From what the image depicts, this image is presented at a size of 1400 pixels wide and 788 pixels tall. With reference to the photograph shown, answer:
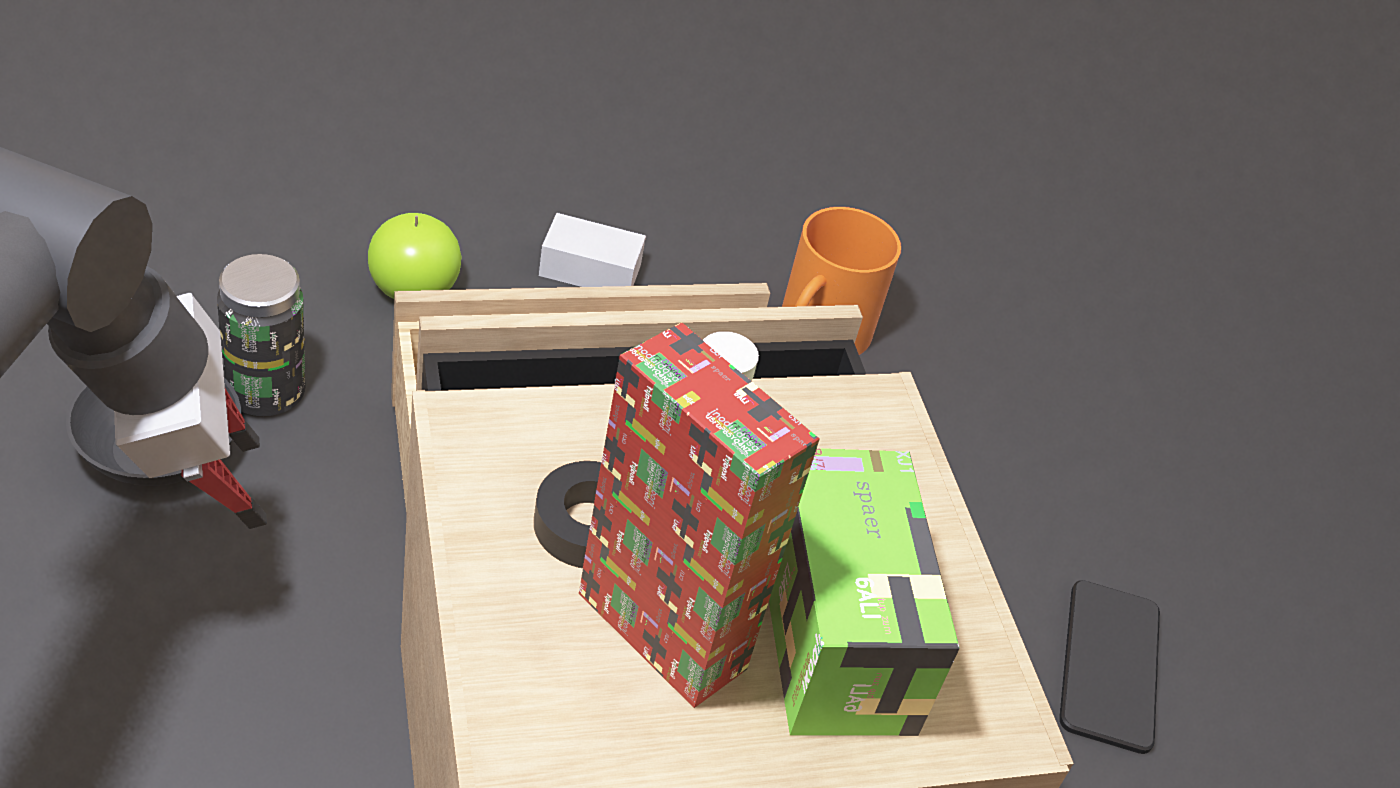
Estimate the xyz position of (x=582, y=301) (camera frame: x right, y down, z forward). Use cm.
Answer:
(-9.0, -7.1, 121.1)

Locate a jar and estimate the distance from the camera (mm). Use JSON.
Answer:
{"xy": [262, 333], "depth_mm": 1165}

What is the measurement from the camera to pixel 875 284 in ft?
4.36

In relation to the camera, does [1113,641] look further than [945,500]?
Yes

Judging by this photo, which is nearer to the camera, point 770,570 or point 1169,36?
point 770,570

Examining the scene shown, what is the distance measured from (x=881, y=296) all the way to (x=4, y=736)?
2.478 feet

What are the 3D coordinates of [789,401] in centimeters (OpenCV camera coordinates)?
(5.5, 0.5, 97.1)

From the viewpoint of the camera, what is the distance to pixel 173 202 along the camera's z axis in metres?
1.39

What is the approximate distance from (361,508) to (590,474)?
1.204 feet

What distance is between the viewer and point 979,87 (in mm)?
1733

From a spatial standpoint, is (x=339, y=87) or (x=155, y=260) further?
(x=339, y=87)

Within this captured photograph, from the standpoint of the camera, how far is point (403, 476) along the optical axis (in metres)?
1.19

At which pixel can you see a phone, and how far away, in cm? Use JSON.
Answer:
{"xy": [1111, 667], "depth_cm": 118.4}

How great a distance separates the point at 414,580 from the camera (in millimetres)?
964

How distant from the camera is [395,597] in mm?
1135

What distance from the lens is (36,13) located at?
1.55 metres

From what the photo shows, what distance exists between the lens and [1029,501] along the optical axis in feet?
4.28

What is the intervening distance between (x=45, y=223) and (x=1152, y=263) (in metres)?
1.10

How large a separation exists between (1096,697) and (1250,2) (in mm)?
1149
